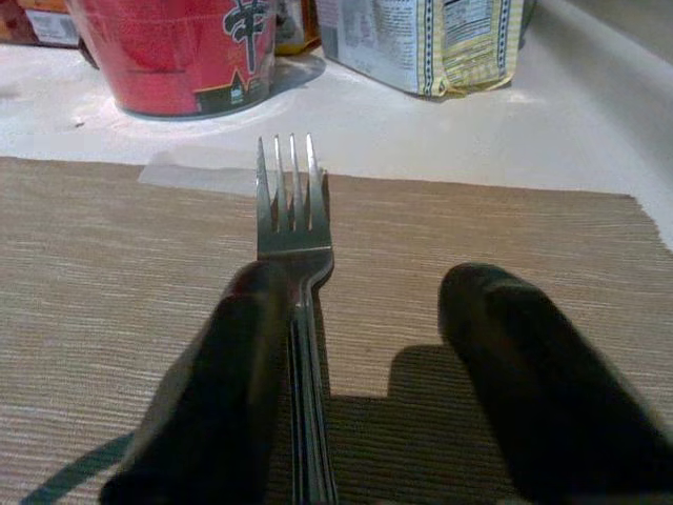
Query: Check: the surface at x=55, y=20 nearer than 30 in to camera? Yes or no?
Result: yes
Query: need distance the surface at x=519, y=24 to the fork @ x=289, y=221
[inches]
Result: I get 8.5 in.
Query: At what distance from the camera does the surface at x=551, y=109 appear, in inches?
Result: About 9.8 in.
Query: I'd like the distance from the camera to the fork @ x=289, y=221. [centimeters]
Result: 15.7 cm.
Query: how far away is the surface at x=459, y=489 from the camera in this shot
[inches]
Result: Maybe 3.4 in.
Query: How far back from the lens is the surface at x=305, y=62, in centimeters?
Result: I'd estimate 34.0 cm.
